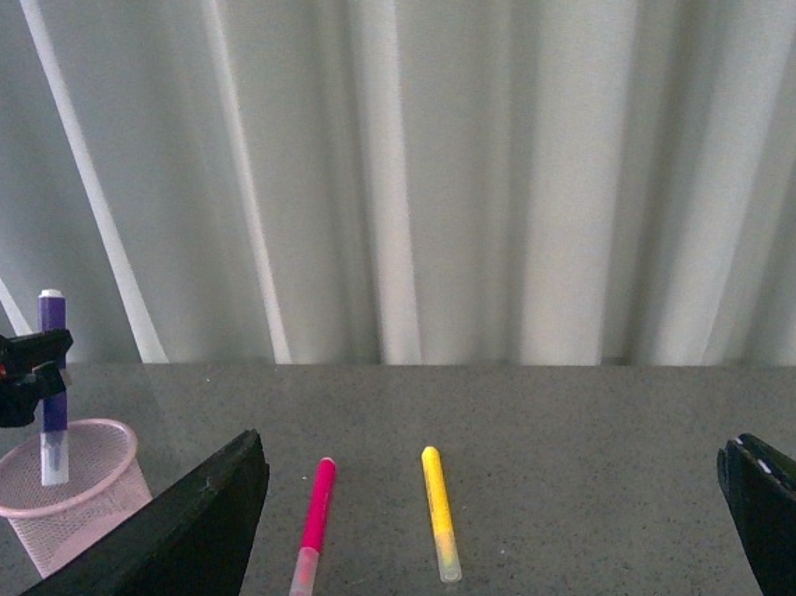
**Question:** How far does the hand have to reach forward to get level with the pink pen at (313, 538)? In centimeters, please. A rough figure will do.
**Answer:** Approximately 21 centimeters

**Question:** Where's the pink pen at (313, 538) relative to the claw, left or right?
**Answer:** Left

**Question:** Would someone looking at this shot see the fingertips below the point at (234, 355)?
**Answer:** Yes

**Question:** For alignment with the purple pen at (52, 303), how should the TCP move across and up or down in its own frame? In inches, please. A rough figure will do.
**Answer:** Left: 10 inches, down: 4 inches

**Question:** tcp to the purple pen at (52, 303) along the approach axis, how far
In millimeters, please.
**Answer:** Approximately 241 millimeters

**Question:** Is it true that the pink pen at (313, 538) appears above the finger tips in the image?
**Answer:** No

